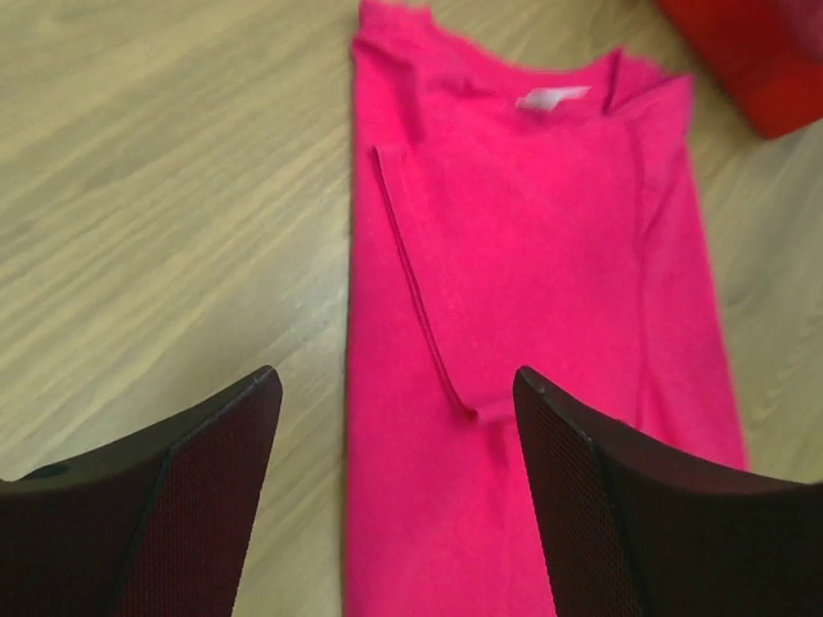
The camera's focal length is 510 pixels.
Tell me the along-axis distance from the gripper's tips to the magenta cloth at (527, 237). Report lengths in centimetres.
14.5 cm.
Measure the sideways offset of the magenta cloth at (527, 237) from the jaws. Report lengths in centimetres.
7.3 cm right.
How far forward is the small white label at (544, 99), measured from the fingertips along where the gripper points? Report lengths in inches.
8.7 in.
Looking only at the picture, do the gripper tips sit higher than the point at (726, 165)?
No.
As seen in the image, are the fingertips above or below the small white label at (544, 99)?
Below.
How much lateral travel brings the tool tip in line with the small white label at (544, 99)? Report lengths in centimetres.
8.7 cm right.
